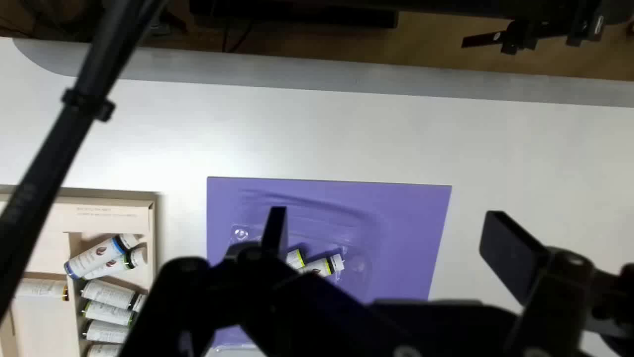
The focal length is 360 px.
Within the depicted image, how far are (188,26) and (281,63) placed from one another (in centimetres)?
87.3

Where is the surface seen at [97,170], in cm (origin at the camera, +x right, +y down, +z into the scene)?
(-25.6, -1.1, 42.2)

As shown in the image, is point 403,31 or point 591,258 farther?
point 403,31

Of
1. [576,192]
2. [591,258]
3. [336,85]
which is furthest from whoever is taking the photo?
[591,258]

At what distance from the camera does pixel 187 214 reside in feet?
1.496

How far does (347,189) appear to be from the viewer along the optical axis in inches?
18.84

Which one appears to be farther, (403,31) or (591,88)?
(403,31)

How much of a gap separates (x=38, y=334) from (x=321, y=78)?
48.2 cm

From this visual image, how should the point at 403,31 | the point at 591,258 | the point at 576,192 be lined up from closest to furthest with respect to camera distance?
the point at 576,192 → the point at 591,258 → the point at 403,31

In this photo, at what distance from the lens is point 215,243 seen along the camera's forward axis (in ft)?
1.550

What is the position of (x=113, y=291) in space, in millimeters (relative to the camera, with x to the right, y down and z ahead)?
(-257, 139, 455)

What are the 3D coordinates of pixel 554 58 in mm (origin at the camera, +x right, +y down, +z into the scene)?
(869, -450, 1342)

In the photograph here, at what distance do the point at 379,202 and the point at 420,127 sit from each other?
0.368 feet

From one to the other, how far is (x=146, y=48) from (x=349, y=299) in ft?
1.342

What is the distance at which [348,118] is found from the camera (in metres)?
0.450

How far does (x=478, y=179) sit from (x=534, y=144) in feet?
0.301

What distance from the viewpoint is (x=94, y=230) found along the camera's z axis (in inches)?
16.58

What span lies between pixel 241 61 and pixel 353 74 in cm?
13.2

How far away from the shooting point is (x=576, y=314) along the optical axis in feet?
0.279

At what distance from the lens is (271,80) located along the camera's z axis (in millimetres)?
422

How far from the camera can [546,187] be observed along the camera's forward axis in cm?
53.0

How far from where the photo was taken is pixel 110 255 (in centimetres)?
42.6

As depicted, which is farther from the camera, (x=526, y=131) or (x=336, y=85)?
(x=526, y=131)
